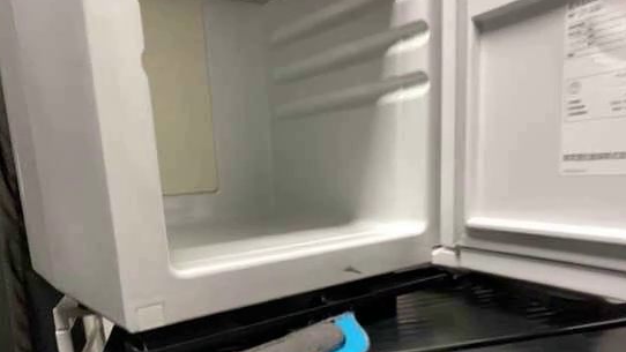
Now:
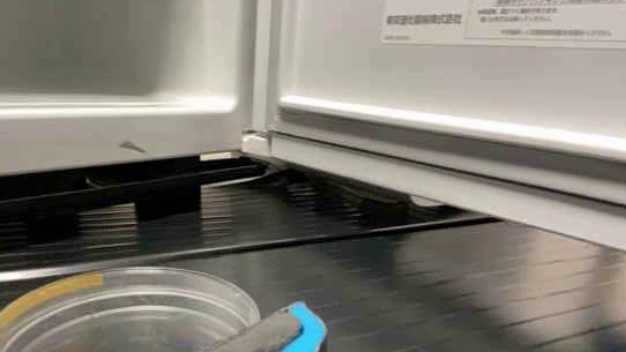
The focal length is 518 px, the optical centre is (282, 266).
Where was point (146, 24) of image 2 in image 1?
[346, 170]
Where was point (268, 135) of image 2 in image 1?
[456, 249]
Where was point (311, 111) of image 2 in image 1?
[497, 229]
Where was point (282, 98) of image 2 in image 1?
[468, 220]
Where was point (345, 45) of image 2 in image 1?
[526, 177]
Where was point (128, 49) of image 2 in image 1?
[331, 189]
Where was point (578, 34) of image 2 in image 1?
out of view
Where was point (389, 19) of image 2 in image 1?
[566, 156]
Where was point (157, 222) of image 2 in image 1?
[371, 327]
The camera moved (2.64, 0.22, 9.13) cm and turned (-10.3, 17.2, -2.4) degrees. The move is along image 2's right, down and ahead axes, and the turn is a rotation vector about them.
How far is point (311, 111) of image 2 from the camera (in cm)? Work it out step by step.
Same point in image 1: (497, 229)
Lens distortion: small
Corrected for the turn = (497, 229) rotated by (10.3, -17.2, 2.4) degrees = (337, 144)
Shift in y = 144 - 111 = 33 px
Pixels from centre = 144 - 266 = -122 px
Depth = (focal length * move down - pixels from centre * move ahead) / shift = (518 * 0.22 - (-122) * 9.13) / 33 = (113.96 - (-1113.86)) / 33 = 1227.82 / 33 = 37.2 cm
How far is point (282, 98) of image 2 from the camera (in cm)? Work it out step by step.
Same point in image 1: (468, 220)
Lens distortion: small
Corrected for the turn = (468, 220) rotated by (10.3, -17.2, 2.4) degrees = (311, 133)
Shift in y = 133 - 98 = 35 px
Pixels from centre = 133 - 266 = -133 px
Depth = (focal length * move down - pixels from centre * move ahead) / shift = (518 * 0.22 - (-133) * 9.13) / 35 = (113.96 - (-1214.29)) / 35 = 1328.25 / 35 = 38.0 cm
